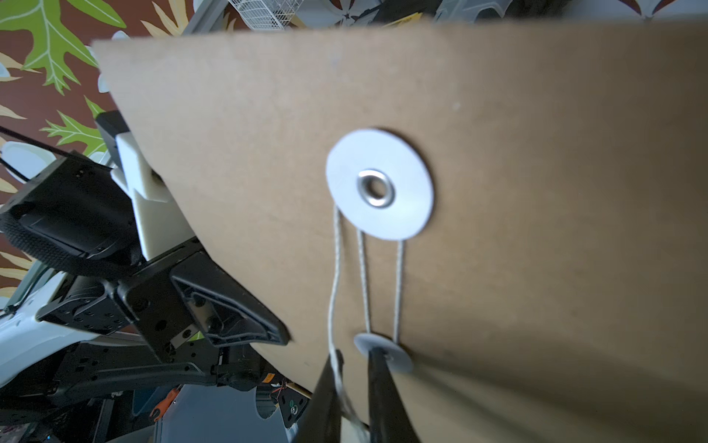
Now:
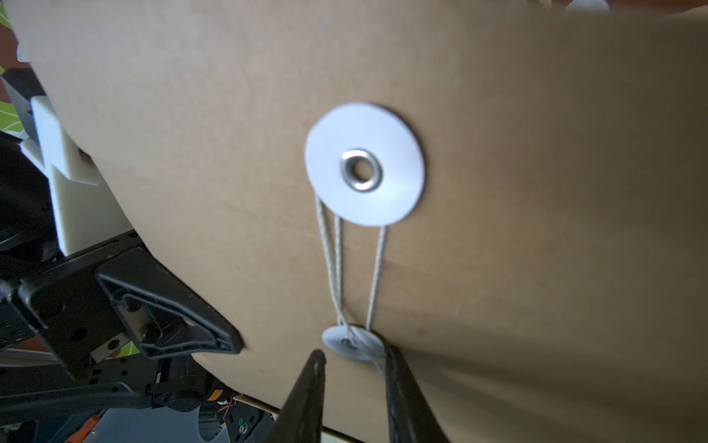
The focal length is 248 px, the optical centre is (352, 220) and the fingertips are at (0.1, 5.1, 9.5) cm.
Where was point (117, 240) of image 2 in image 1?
[184, 246]
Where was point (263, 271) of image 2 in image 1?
[301, 274]
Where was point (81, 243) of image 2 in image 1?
[158, 249]
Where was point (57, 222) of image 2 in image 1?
[140, 233]
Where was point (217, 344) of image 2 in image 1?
[268, 336]
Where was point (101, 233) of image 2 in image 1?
[172, 241]
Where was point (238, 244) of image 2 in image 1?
[280, 249]
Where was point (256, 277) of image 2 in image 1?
[296, 279]
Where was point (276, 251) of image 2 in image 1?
[311, 257]
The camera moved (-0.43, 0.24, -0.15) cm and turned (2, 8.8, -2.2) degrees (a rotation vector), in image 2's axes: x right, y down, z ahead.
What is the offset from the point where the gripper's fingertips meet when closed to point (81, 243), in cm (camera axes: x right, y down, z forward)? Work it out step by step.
In image 1: (158, 249)
Lens distortion: small, but non-square pixels can throw off triangulation
Estimated depth ≈ 13.6 cm
Right of the camera ≈ -14.9 cm
Down from the camera ≈ 1.1 cm
Offset = (right, down, depth) − fingertips = (-14.9, 1.1, 13.6) − (0.1, 5.1, 9.5) = (-15.0, -4.0, 4.1) cm
Between the fingers? no
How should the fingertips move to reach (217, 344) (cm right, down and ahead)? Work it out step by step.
In image 1: (268, 336)
Lens distortion: small, but non-square pixels can throw off triangulation
Estimated depth ≈ 12.9 cm
Right of the camera ≈ -7.0 cm
Down from the camera ≈ 6.0 cm
Offset = (right, down, depth) − fingertips = (-7.0, 6.0, 12.9) − (0.1, 5.1, 9.5) = (-7.1, 0.9, 3.4) cm
Between the fingers? no
